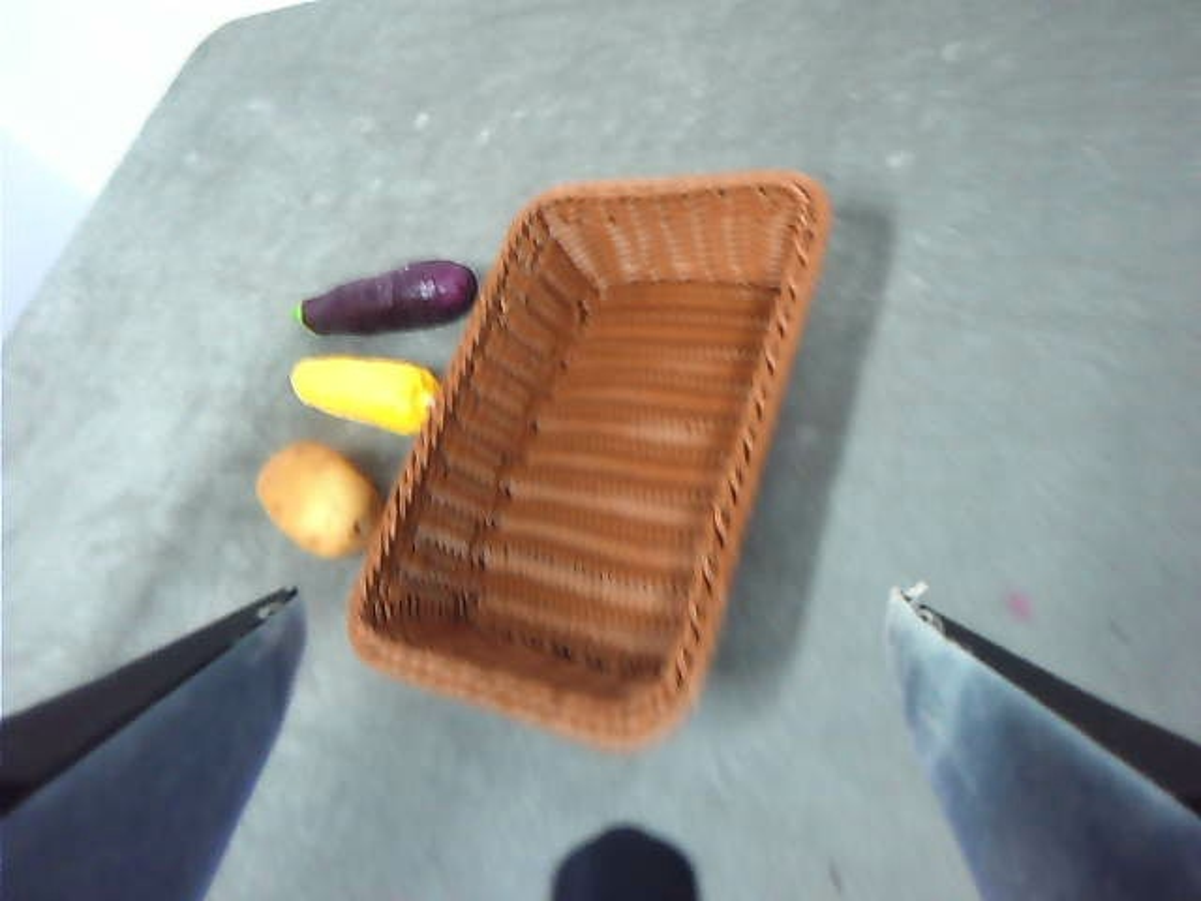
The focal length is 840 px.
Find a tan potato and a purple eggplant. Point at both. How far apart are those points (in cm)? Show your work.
Tan potato: at (316, 496), depth ≈ 48.8 cm
Purple eggplant: at (389, 299), depth ≈ 57.1 cm
Difference in the image plane ≈ 13.0 cm
Depth difference = 57.1 − 48.8 = 8.3 cm
Distance = √(difference in the image plane² + depth difference²) = √(13.0² + 8.3²) = 15.4 cm
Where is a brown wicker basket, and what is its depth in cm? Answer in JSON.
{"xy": [597, 449], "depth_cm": 47.6}
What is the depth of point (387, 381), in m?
0.521
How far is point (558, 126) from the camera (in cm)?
63.2
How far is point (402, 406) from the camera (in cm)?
51.3
